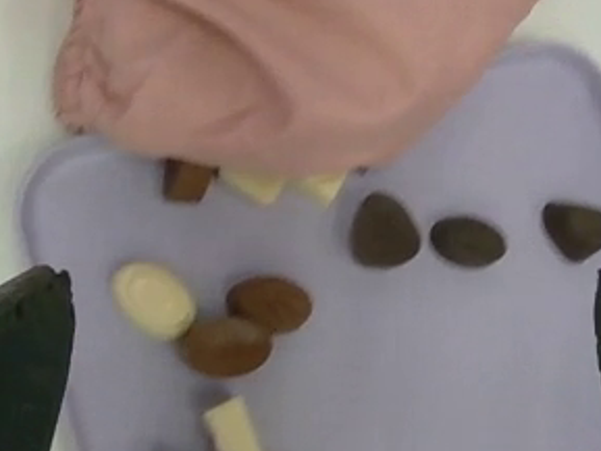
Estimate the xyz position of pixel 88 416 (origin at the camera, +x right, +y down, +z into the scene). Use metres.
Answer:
(-0.083, 0.074, 0.361)

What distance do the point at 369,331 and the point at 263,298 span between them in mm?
56

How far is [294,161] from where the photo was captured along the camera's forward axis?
36.3 cm

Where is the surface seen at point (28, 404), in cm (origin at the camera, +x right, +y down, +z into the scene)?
(-3.8, 2.5, 13.0)

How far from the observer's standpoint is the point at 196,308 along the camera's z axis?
0.382 m

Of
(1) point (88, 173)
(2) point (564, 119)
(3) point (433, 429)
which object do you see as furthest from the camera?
(2) point (564, 119)

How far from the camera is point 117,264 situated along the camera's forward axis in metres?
0.376

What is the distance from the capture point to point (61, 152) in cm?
37.7

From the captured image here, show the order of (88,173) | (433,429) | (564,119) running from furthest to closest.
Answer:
(564,119) → (433,429) → (88,173)

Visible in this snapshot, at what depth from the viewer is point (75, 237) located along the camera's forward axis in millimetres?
374

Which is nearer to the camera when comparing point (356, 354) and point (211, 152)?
point (211, 152)

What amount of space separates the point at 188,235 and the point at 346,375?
0.301 feet

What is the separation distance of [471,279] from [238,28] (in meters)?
0.168

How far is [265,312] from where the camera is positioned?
379 millimetres

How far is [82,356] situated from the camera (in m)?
0.365

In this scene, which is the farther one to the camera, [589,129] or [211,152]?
[589,129]

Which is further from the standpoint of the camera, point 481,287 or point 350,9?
point 481,287

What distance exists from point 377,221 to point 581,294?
121mm

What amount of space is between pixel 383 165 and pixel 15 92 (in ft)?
0.550

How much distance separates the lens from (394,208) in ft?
1.315

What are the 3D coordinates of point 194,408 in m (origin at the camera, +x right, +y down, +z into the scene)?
(-0.043, 0.074, 0.374)

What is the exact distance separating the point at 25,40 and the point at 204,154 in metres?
0.101

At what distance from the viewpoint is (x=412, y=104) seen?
0.373 m
